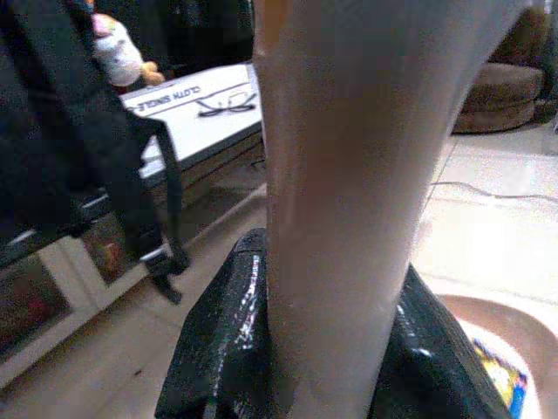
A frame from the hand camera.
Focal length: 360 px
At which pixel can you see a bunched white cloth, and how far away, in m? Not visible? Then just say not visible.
not visible
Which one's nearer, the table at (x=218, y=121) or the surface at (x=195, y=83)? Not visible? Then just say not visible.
Looks like the table at (x=218, y=121).
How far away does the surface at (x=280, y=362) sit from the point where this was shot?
Around 0.061 m.
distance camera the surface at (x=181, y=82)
0.948 m from the camera.
